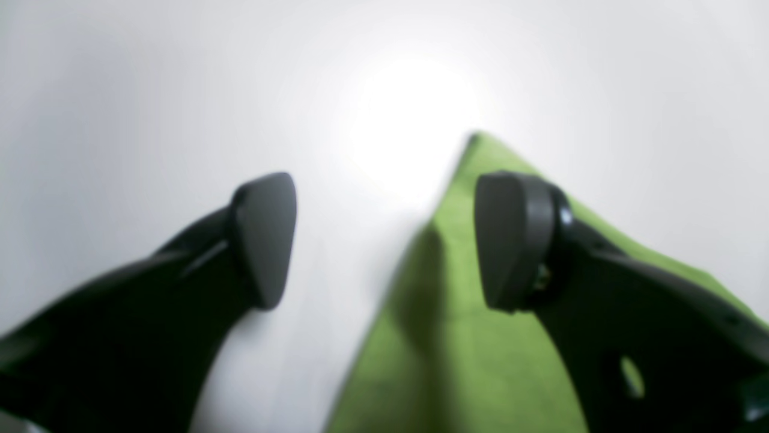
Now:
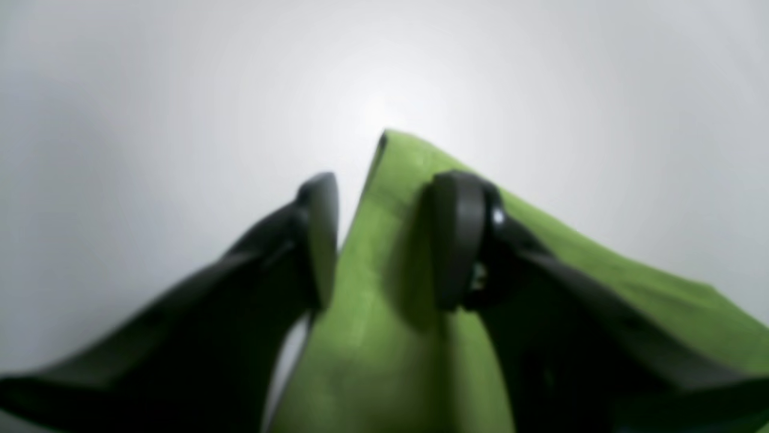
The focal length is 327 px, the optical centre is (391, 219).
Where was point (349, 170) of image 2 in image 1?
[436, 156]
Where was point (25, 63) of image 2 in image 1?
[196, 46]
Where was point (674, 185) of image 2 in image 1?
[687, 195]
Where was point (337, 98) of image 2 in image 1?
[431, 98]
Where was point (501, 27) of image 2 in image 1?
[562, 54]
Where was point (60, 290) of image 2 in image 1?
hidden
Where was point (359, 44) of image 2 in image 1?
[451, 57]
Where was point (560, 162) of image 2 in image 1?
[599, 166]
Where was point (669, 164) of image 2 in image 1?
[685, 177]
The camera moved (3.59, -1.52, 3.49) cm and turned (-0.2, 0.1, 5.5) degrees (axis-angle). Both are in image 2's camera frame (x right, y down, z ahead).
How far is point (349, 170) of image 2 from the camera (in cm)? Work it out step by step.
In image 1: (436, 156)
Lens distortion: small
Without the rotation = (436, 156) rotated by (0.2, -0.1, -5.5) degrees = (429, 151)
Disparity in x = 429 - 349 = 80 px
Pixels from centre = 429 - 391 = 38 px
Depth = (focal length · move right - pixels from centre · move ahead) / disparity = (327 · 3.59 - 38 · 3.49) / 80 = (1173.93 - 132.62) / 80 = 1041.31 / 80 = 13.0 cm
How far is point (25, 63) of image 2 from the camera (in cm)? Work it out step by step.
In image 1: (196, 46)
Lens distortion: too large to triangulate
Depth by eye ≈ 11.7 cm
